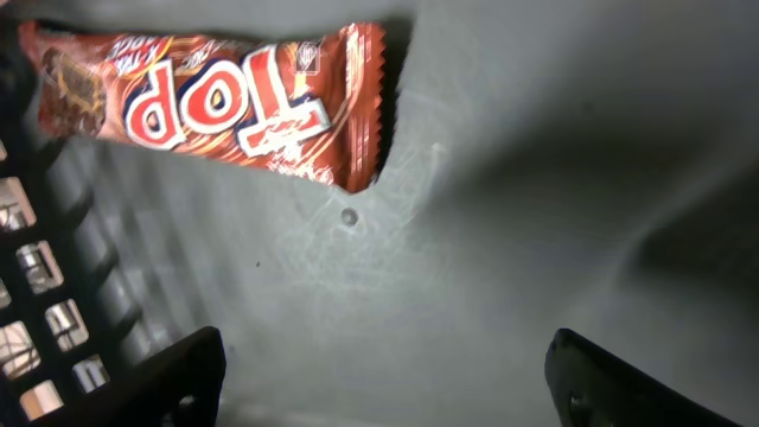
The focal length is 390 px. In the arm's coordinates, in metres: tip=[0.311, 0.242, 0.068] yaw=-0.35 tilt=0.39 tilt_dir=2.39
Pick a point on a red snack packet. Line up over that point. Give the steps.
Red snack packet: at (265, 106)
Spot straight below the gripper: (426, 272)
Offset right in the image: about -0.051 m
Offset up in the image: about 0.056 m
Image right, in the arm's axes = (cos(yaw), sin(yaw)) = (cos(-0.35), sin(-0.35)) = (0.939, -0.343)
Image up, in the arm's axes = (-sin(yaw), cos(yaw)) = (0.343, 0.939)
Move = offset right * image right + offset up * image up = -0.051 * (0.939, -0.343) + 0.056 * (0.343, 0.939) = (-0.029, 0.070) m
New position = tip + move = (0.311, 0.242) + (-0.029, 0.070) = (0.282, 0.312) m
Distance to move = sqrt((-0.029)^2 + 0.070^2) = 0.076 m
Already lined up (within 0.02 m)? 0.076 >= 0.02, so no
